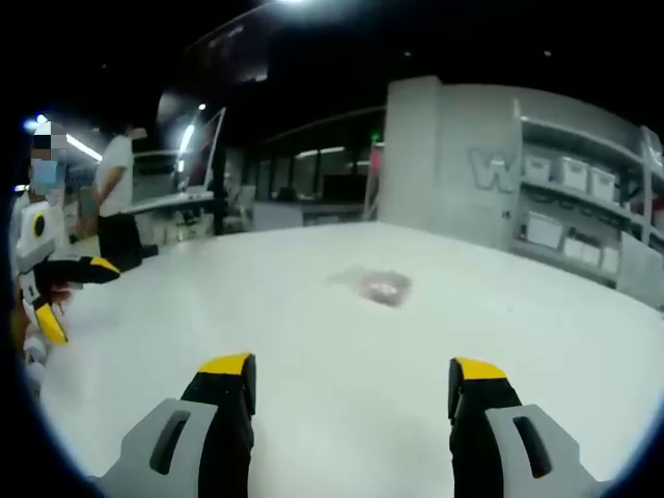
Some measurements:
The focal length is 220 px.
With pixel (337, 294) set to zero depth, pixel (334, 134) sits at 319.6cm.
Out of pixel (204, 287) and pixel (451, 212), the one further from the camera is pixel (451, 212).
From the look of it, pixel (224, 287) is 29.1cm from the camera.
